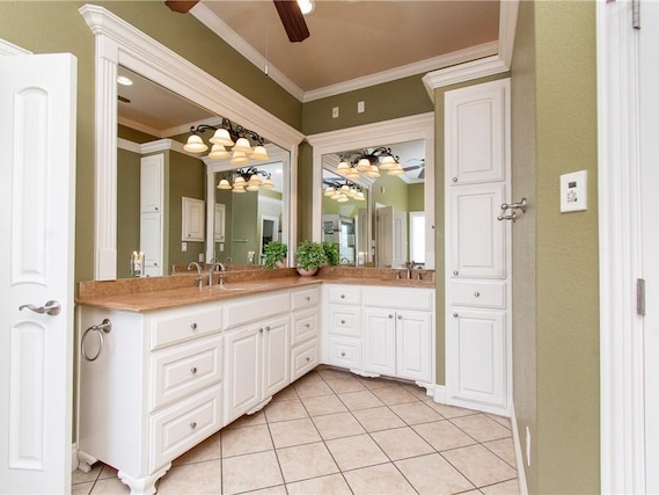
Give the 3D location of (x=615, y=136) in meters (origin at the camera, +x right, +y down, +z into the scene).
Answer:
(0.81, -0.31, 0.93)

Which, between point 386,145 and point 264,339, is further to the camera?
point 386,145

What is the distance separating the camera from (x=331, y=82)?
135 inches

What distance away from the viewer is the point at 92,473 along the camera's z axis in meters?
1.56

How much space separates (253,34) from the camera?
2663mm

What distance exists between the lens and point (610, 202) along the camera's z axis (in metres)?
0.93

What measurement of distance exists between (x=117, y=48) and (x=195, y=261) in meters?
1.43

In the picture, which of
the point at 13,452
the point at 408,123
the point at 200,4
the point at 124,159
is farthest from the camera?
the point at 408,123

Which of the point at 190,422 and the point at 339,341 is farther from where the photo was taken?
the point at 339,341

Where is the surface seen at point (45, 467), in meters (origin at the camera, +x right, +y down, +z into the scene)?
(-1.26, 0.97, 1.34)

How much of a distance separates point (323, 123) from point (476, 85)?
67.4 inches

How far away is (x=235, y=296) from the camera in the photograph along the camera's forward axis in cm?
191

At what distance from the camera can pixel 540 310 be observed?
1.11 m

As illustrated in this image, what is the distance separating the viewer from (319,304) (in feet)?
9.50

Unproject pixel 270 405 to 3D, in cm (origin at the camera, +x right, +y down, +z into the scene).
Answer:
(-44, 117, 232)

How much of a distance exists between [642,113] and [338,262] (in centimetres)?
270

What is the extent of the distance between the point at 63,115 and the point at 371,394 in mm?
2609

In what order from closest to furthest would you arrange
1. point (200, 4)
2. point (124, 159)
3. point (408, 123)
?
point (124, 159)
point (200, 4)
point (408, 123)

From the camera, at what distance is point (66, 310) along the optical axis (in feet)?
4.40

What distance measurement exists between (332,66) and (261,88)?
0.75 m

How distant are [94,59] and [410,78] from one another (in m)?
2.65

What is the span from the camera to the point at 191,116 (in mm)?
2327
